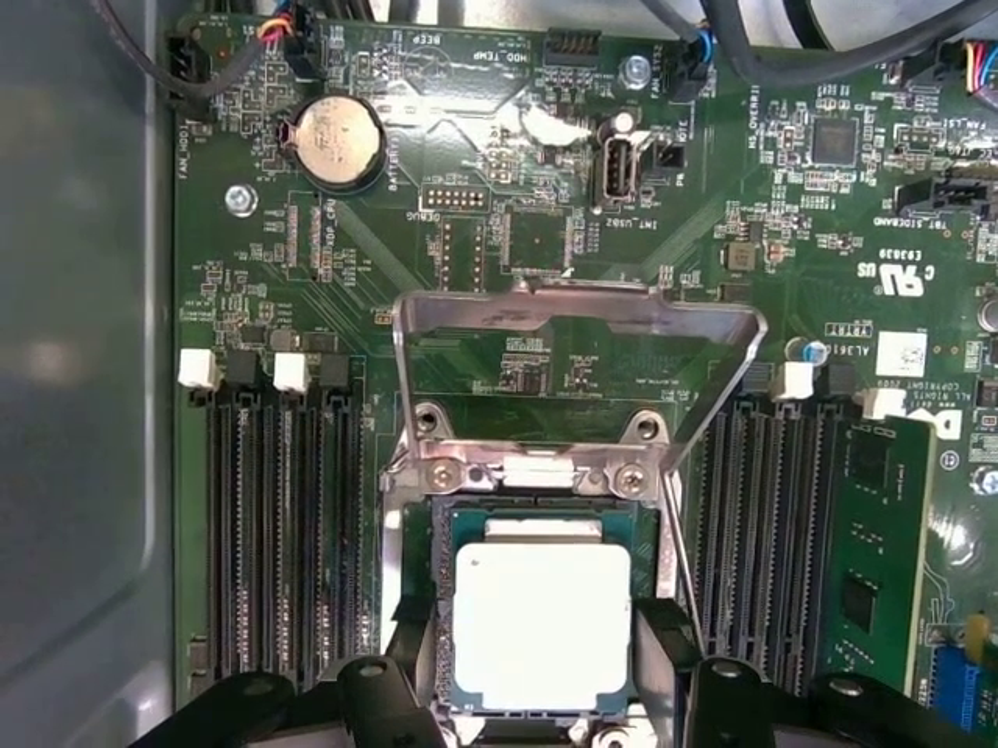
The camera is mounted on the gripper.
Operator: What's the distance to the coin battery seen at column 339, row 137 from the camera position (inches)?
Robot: 5.7 in
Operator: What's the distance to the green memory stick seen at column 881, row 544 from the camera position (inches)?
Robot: 5.5 in
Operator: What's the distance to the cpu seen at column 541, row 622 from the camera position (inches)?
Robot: 5.9 in
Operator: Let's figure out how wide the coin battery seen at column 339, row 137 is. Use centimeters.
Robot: 2.2 cm
